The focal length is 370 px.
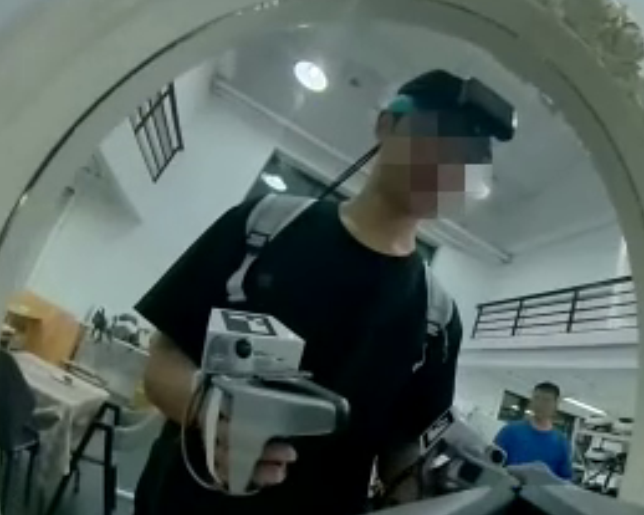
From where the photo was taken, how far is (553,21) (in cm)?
24.4

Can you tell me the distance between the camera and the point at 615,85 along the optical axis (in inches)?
9.76

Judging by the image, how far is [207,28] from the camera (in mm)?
219

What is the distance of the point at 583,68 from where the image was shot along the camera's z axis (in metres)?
0.260

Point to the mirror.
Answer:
[322, 272]

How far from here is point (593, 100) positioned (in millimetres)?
272

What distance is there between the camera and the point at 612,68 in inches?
9.53

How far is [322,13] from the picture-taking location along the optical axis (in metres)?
0.247

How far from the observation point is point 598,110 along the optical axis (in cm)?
27.3

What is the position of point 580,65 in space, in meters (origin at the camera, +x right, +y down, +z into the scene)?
(0.206, -0.180, 0.259)
